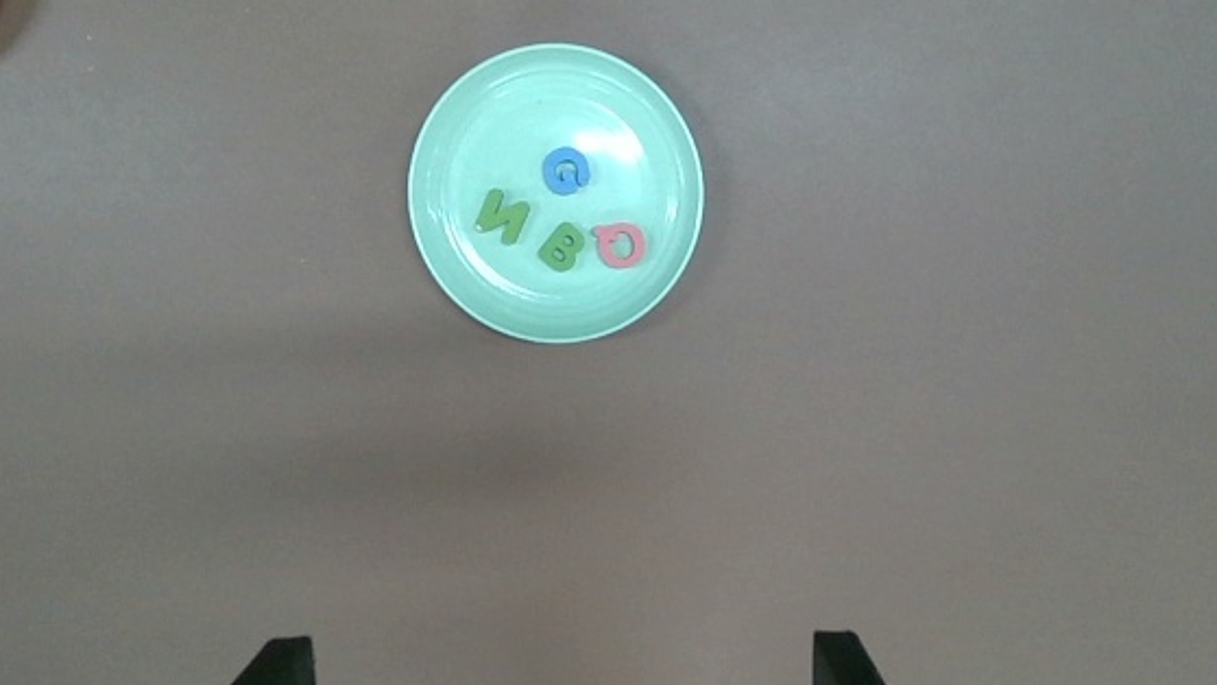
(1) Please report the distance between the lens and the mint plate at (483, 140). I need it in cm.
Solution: Maybe 58.1 cm.
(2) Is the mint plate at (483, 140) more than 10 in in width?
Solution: no
